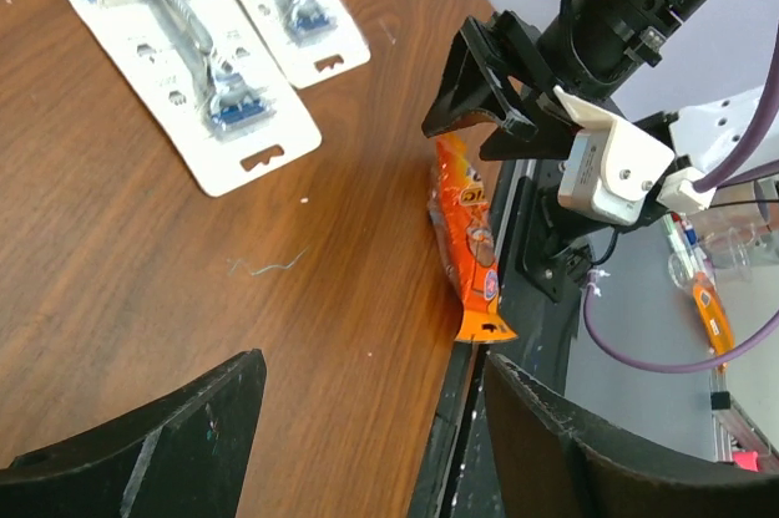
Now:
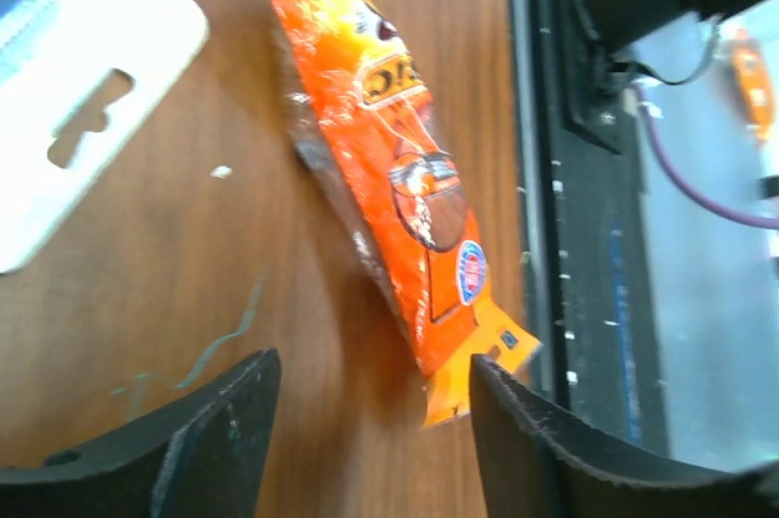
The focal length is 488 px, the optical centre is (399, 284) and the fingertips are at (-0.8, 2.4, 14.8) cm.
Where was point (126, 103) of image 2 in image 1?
[277, 159]
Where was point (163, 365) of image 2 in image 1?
[250, 260]
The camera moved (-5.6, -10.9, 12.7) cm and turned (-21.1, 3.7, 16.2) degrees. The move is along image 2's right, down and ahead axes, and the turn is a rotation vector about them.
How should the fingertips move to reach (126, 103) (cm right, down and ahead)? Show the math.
Match in image 1: (277, 159)
Lens distortion: small
With the camera's turn undone = (277, 159) rotated by (21.1, -3.7, -16.2) degrees = (154, -10)
Shift in y = -10 − 103 = -113 px
Pixels from centre = -10 − 284 = -294 px
Depth = (focal length × move down − pixels from centre × move ahead) ÷ shift = (488 × (-10.9) − (-294) × 12.7) ÷ (-113) = (-5319.2 − (-3733.8)) ÷ (-113) = -1585.4 ÷ (-113) = 14.0 cm
Right of the camera = (x − centre x) × depth ÷ focal length = (126 − 399) × 14.0 ÷ 488 = -7.8 cm
Down from the camera = (y − centre y) × depth ÷ focal length = (103 − 284) × 14.0 ÷ 488 = -5.2 cm
From the fingertips = (right, down, depth) − fingertips = (-7.8, -5.2, 14.0) − (-0.8, 2.4, 14.8) = (-7.0, -7.6, -0.8) cm
Between the fingers? no
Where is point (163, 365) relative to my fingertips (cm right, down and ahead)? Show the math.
Match in image 1: (250, 260)
Lens distortion: small
With the camera's turn undone = (250, 260) rotated by (21.1, -3.7, -16.2) degrees = (174, 121)
Shift in y = 121 − 365 = -244 px
Pixels from centre = 121 − 284 = -163 px
Depth = (focal length × move down − pixels from centre × move ahead) ÷ shift = (488 × (-10.9) − (-163) × 12.7) ÷ (-244) = (-5319.2 − (-2070.1)) ÷ (-244) = -3249.1 ÷ (-244) = 13.3 cm
Right of the camera = (x − centre x) × depth ÷ focal length = (163 − 399) × 13.3 ÷ 488 = -6.4 cm
Down from the camera = (y − centre y) × depth ÷ focal length = (365 − 284) × 13.3 ÷ 488 = 2.2 cm
From the fingertips = (right, down, depth) − fingertips = (-6.4, 2.2, 13.3) − (-0.8, 2.4, 14.8) = (-5.6, -0.2, -1.5) cm
Between the fingers? no
